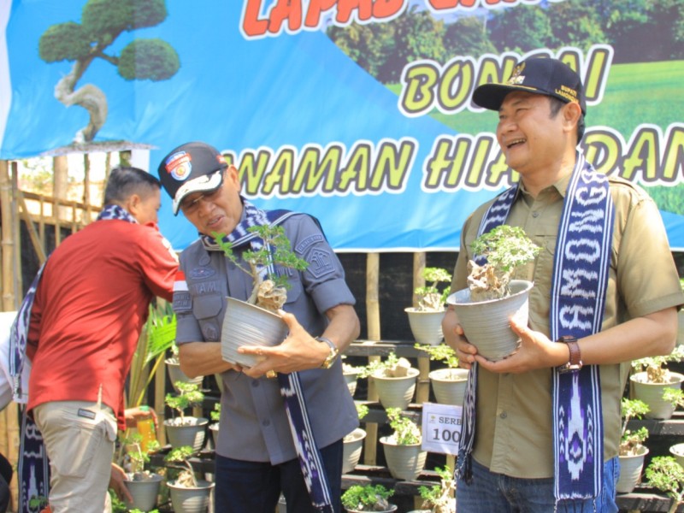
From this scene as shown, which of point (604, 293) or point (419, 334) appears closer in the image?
point (604, 293)

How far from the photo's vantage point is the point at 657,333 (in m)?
1.68

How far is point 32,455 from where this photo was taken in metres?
3.39

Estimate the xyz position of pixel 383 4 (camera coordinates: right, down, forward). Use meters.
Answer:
(0.22, -1.32, 3.88)

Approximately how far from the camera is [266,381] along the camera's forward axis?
221cm

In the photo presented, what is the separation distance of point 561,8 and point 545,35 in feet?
0.47

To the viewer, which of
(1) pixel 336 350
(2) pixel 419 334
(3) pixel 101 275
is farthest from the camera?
(2) pixel 419 334

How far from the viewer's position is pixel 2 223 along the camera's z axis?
4.76 meters

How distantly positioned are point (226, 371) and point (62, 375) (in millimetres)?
1040

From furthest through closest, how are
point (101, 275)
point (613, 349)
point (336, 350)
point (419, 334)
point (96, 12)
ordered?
point (96, 12), point (419, 334), point (101, 275), point (336, 350), point (613, 349)

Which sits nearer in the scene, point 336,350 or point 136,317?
point 336,350

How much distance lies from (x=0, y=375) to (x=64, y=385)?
44 centimetres

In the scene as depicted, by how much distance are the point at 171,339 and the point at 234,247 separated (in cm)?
212

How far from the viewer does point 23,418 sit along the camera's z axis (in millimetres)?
3352

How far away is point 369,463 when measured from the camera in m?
4.14

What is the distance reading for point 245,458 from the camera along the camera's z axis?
221 cm

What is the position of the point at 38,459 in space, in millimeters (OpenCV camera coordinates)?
(-1395, 932, 3404)

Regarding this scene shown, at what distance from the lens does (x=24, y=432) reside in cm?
337

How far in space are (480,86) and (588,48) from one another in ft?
6.07

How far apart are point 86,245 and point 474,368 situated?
1892 mm

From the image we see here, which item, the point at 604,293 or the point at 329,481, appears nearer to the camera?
the point at 604,293

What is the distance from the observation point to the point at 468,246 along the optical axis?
2010 millimetres

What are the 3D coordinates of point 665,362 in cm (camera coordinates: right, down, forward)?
(151, 49, 347)
